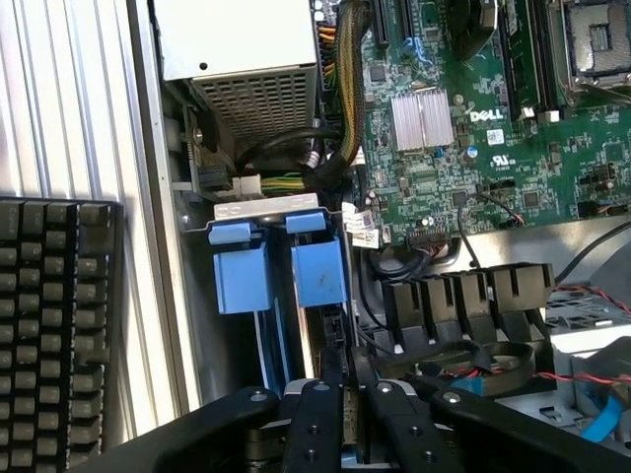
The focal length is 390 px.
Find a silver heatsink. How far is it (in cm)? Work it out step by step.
Pixel: (421, 117)
Endpoints: (393, 124), (450, 115)
Size in pixels = √((450 - 393)² + (124 - 115)²) = 58 px
Actual size ≈ 4.4 cm
Depth = focal length × actual size / size in pixels = 390 × 4.4 / 58 = 29.6 cm
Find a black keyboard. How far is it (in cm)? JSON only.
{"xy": [60, 245], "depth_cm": 28.6}
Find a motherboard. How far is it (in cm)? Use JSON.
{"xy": [496, 110], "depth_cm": 31.0}
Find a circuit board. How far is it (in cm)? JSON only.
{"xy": [419, 187], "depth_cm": 30.8}
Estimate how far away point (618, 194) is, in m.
0.312
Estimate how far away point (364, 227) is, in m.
0.244
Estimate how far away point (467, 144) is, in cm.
30.7
